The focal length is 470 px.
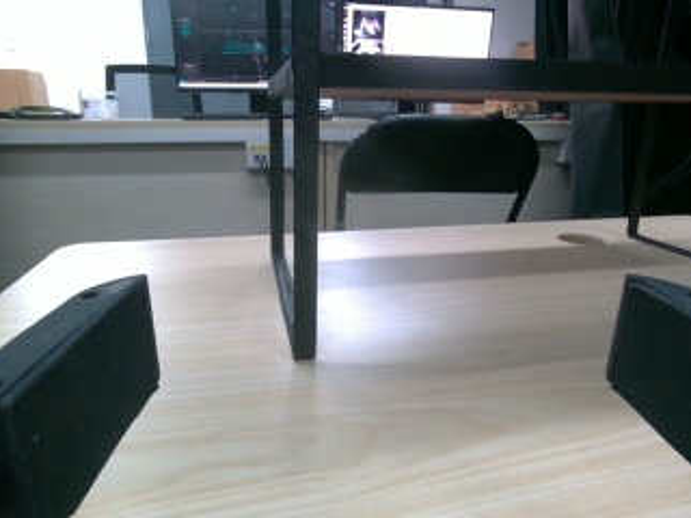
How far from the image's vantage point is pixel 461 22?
181.3 cm

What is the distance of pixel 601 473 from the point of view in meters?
0.178

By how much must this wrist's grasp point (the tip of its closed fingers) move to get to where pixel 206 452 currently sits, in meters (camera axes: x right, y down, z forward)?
(-0.062, 0.070, 0.072)

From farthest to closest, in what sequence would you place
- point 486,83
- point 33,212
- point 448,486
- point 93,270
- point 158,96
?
1. point 158,96
2. point 33,212
3. point 93,270
4. point 486,83
5. point 448,486

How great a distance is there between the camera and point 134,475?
0.171 meters

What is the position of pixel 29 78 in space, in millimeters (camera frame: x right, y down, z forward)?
(-1987, -1133, 2878)

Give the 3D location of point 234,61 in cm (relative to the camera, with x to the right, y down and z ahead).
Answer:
(-40.9, -72.5, 171.0)

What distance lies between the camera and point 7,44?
3170 mm

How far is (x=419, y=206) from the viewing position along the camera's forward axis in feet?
5.147

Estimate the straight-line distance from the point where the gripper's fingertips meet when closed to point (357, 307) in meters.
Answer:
0.227

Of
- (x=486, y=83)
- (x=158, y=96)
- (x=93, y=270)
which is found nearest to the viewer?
(x=486, y=83)

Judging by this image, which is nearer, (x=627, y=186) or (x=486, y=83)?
(x=486, y=83)

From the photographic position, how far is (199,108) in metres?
2.165

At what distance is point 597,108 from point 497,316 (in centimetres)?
135.4

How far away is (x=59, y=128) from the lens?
1.306 meters

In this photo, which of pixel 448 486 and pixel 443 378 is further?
pixel 443 378

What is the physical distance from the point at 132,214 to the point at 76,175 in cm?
18.8

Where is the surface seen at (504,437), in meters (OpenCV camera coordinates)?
(0.067, 0.075, 0.199)

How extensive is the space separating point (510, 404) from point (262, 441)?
0.116 metres

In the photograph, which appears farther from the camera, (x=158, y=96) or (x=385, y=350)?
(x=158, y=96)

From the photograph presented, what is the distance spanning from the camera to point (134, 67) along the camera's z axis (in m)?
2.111

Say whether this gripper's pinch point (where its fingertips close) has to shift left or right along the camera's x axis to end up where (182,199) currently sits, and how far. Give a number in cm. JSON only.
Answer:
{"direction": "left", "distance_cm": 51.9}

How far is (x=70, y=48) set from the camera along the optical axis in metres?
3.169

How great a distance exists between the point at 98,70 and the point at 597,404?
377.0cm

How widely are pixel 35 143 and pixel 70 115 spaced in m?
0.188

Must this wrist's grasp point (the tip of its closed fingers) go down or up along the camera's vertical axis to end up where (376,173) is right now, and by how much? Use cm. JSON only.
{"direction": "up", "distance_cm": 18.3}

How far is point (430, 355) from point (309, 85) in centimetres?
16.5
